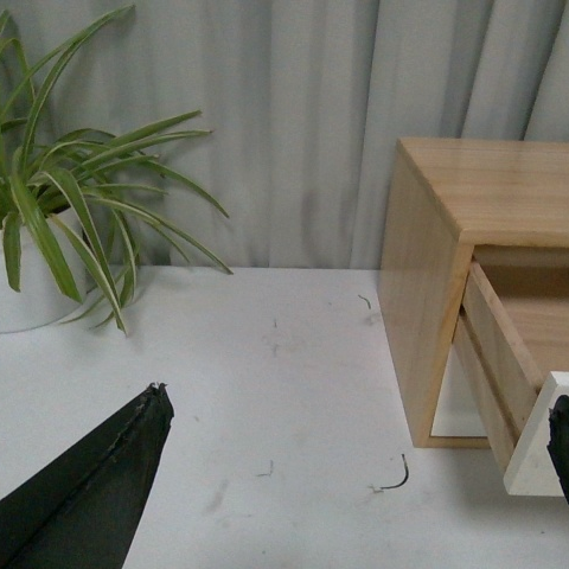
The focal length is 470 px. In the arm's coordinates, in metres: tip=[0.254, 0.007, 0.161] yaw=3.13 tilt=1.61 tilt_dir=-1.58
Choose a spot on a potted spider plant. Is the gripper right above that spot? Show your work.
Potted spider plant: pixel (13, 236)
Going straight down, the gripper lands: below the image
Gap right in the image ~ -0.263 m
Gap up in the image ~ 0.303 m
Image right, in the arm's axes = (cos(yaw), sin(yaw)) = (cos(3.13), sin(3.13)) = (-1.000, 0.012)
Image up, in the arm's axes = (-sin(yaw), cos(yaw)) = (-0.012, -1.000)
Move = gap right * image right + gap up * image up = -0.263 * (-1.000, 0.012) + 0.303 * (-0.012, -1.000) = (0.259, -0.306) m
Goal = tip + move = (0.254, 0.007) + (0.259, -0.306) = (0.513, -0.299) m
Distance to move = sqrt(0.259**2 + (-0.306)**2) = 0.401 m
Lined up (within 0.02 m)? 0.401 >= 0.02, so no
